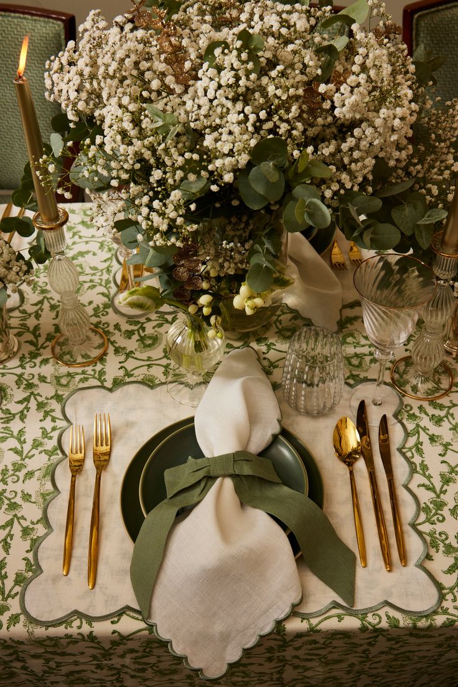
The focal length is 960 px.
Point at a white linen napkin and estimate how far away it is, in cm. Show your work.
Position in the image: (226, 538)
Endpoints: (213, 675), (246, 348)
Size in pixels = sqrt((246 - 213)^2 + (675 - 348)^2) = 329 px
Physical size: about 34.9 cm
Depth = focal length * physical size / size in pixels = 960 * 34.9 / 329 = 101.8 cm
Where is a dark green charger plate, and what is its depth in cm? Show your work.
Position in the image: (154, 442)
Endpoints: (122, 484), (316, 464)
Size in pixels = sqrt((316 - 122)^2 + (484 - 464)^2) = 195 px
Physical size: about 22.7 cm
Depth = focal length * physical size / size in pixels = 960 * 22.7 / 195 = 111.8 cm
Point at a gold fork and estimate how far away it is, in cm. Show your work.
Position in the image: (99, 466)
Endpoints: (90, 588), (104, 413)
Size in pixels = sqrt((104 - 90)^2 + (588 - 413)^2) = 176 px
Physical size: about 21.2 cm
Depth = focal length * physical size / size in pixels = 960 * 21.2 / 176 = 115.6 cm
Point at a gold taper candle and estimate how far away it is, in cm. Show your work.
Position in the image: (33, 140)
Endpoints: (24, 38), (50, 224)
Size in pixels = sqrt((50 - 24)^2 + (224 - 38)^2) = 188 px
Physical size: about 21.9 cm
Depth = focal length * physical size / size in pixels = 960 * 21.9 / 188 = 111.8 cm
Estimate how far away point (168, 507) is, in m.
1.06
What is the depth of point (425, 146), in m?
1.17
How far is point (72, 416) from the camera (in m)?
1.21
